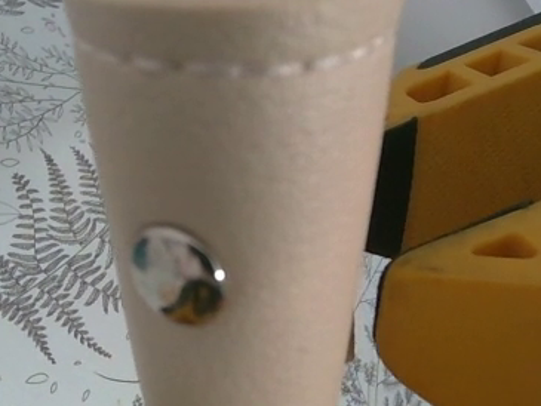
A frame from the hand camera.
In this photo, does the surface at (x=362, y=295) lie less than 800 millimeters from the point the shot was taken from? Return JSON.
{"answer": true}
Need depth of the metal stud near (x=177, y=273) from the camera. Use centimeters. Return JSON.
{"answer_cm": 3.7}
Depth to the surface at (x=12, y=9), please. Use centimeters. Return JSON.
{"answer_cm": 32.3}
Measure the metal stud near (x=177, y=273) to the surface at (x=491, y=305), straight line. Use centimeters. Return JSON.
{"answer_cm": 4.1}
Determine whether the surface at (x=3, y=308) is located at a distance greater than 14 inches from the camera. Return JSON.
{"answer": false}
